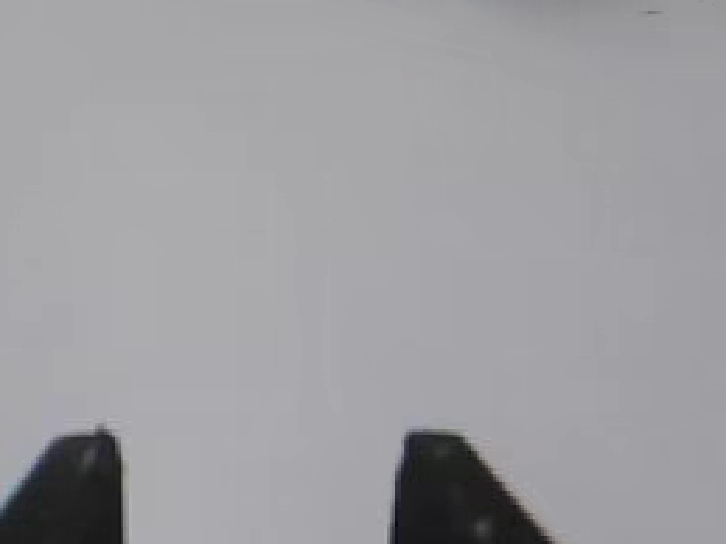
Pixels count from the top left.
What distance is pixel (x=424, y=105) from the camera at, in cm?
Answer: 42.2 centimeters
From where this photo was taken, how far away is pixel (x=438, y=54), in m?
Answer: 0.435 meters
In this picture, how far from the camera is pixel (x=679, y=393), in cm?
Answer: 37.0 centimeters
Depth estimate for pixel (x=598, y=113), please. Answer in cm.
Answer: 42.4 centimeters
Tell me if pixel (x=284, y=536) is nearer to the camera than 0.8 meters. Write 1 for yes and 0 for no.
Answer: 1
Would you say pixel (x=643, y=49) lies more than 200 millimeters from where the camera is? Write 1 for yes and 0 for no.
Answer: 1
